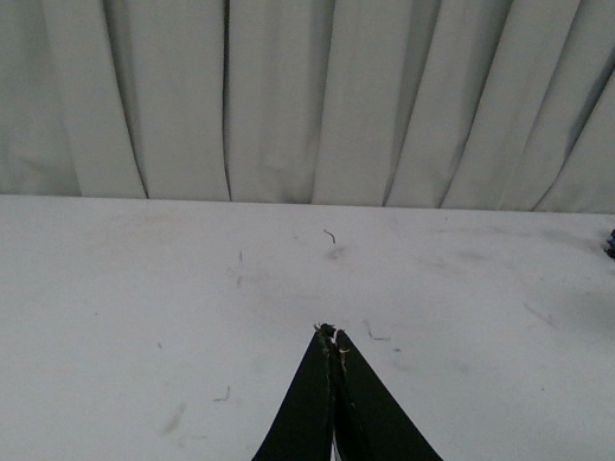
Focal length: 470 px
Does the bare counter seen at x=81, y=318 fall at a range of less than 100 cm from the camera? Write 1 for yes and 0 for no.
1

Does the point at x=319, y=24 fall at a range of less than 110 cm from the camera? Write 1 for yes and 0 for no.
1

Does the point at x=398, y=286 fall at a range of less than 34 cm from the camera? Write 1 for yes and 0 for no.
0

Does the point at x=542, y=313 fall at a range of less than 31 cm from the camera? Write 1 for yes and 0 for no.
0

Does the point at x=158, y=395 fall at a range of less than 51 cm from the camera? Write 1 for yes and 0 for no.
1

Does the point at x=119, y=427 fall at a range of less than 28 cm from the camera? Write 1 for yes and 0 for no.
0

